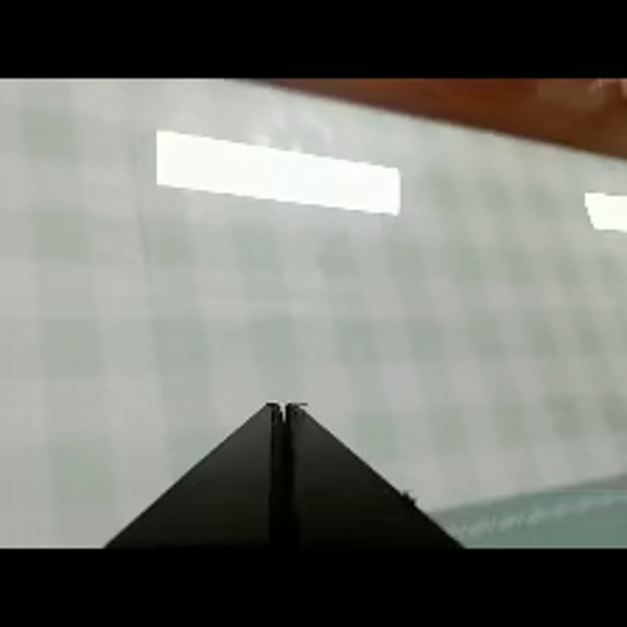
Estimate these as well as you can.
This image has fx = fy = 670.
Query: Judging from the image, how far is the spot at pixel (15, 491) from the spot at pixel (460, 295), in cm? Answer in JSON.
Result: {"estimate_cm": 42.6}
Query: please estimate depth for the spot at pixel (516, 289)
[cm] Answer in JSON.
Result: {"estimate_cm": 68.5}
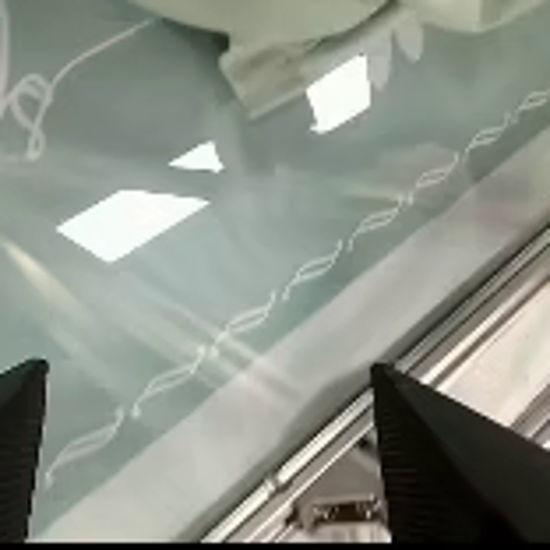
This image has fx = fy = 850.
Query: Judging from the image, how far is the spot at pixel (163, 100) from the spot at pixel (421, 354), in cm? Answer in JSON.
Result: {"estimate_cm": 21.1}
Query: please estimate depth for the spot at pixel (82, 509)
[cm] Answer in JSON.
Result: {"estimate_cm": 28.6}
